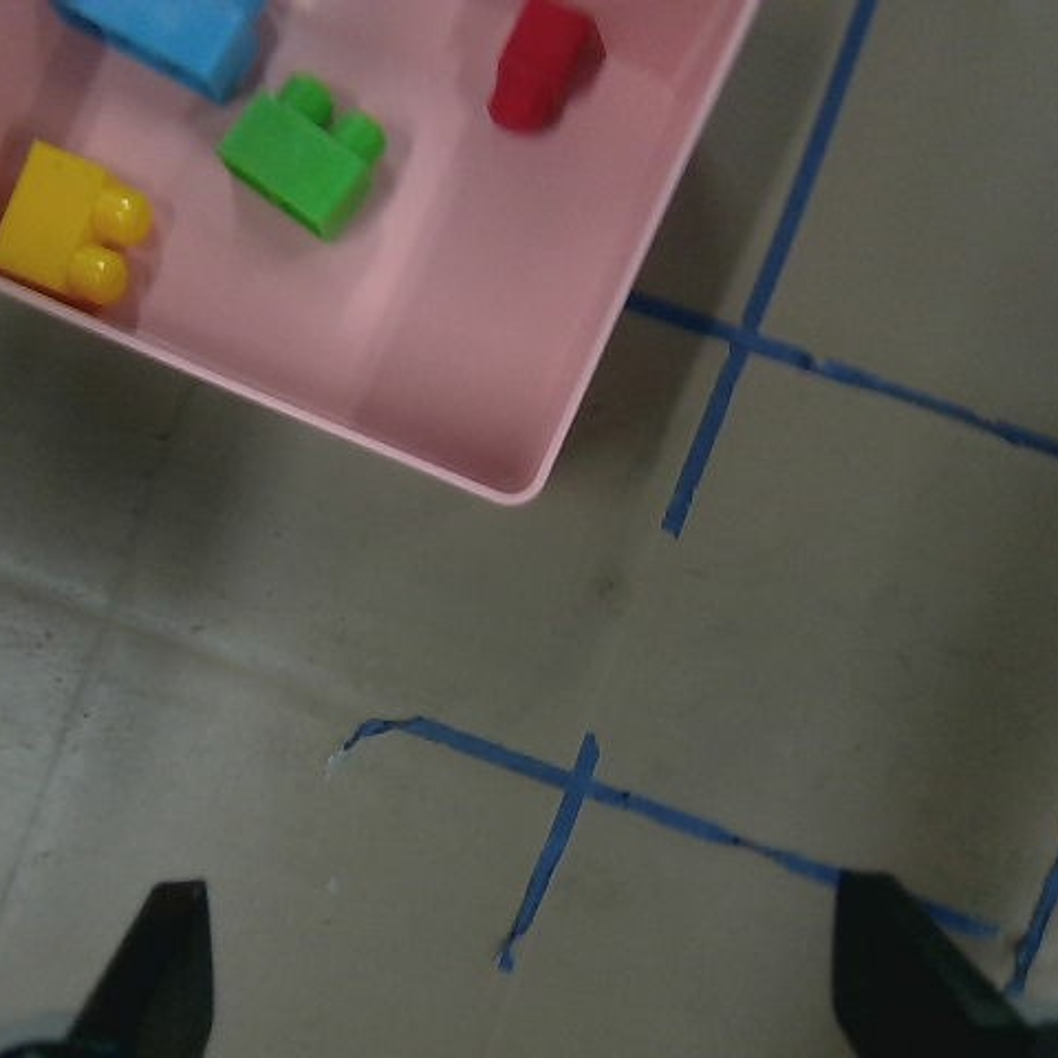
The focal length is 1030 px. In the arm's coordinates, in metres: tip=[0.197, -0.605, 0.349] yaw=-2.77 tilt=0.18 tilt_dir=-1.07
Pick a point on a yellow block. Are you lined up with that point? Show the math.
Yellow block: pixel (71, 210)
Spot straight below the gripper: (486, 690)
Gap right in the picture ≈ -0.192 m
Gap up in the picture ≈ 0.234 m
Picture right, in the arm's axes = (cos(yaw), sin(yaw)) = (cos(-2.77), sin(-2.77)) = (-0.932, -0.363)
Picture up, in the arm's axes = (-sin(yaw), cos(yaw)) = (0.363, -0.932)
Move = gap right × picture right + gap up × picture up = -0.192 × (-0.932, -0.363) + 0.234 × (0.363, -0.932) = (0.264, -0.148) m
Goal = tip + move = (0.197, -0.605) + (0.264, -0.148) = (0.461, -0.753) m
Length of the move = √(0.264² + (-0.148)²) = 0.303 m
Lined up (within 0.02 m)? 0.303 ≥ 0.02, so no
